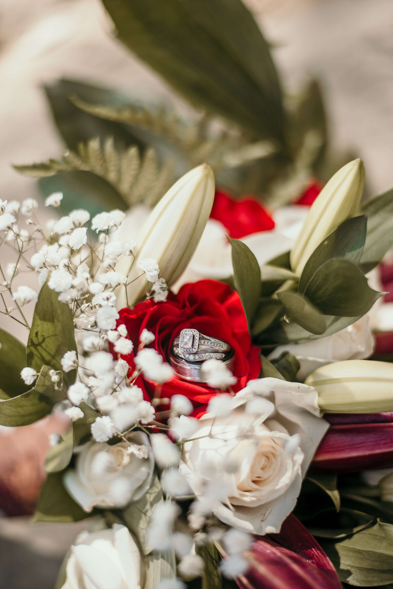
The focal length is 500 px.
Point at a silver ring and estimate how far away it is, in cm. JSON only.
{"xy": [194, 367], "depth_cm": 16.4}
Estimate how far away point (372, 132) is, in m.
0.339
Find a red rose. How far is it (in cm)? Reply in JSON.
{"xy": [201, 317], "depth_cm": 17.7}
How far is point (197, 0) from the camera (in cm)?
25.7
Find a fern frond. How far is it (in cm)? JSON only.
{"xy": [112, 169], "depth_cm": 23.5}
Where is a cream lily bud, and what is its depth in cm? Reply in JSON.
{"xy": [170, 233], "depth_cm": 17.4}
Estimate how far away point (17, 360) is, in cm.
18.2
